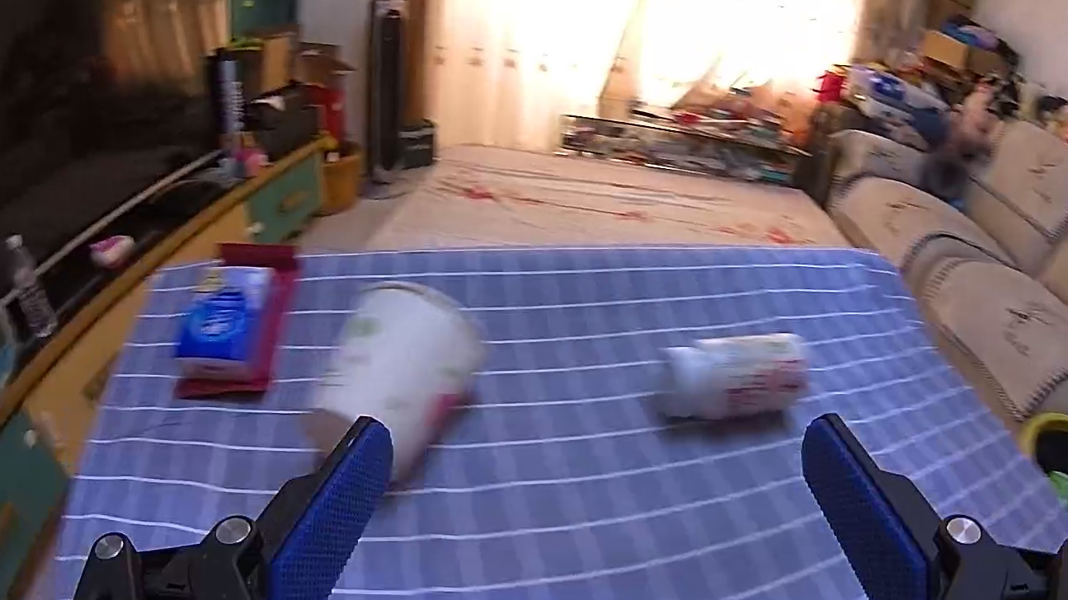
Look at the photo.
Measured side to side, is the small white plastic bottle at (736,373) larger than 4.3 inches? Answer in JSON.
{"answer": false}
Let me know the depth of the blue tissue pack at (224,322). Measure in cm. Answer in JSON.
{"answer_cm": 23.4}
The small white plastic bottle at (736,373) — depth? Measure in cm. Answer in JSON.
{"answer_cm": 25.8}
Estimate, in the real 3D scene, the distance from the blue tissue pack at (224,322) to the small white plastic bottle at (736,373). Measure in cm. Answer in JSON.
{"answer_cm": 28.7}
